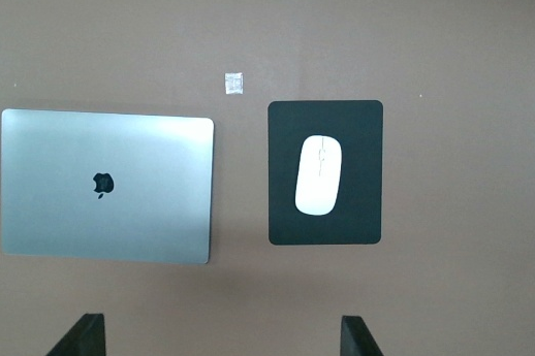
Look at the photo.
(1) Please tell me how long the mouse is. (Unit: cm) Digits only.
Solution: 11.4
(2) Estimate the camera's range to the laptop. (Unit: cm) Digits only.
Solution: 57.1
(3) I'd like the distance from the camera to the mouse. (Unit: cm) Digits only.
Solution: 57.5
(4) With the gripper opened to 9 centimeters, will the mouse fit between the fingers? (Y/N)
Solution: Y.
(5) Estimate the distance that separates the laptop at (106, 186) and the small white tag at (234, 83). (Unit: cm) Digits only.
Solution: 23.5
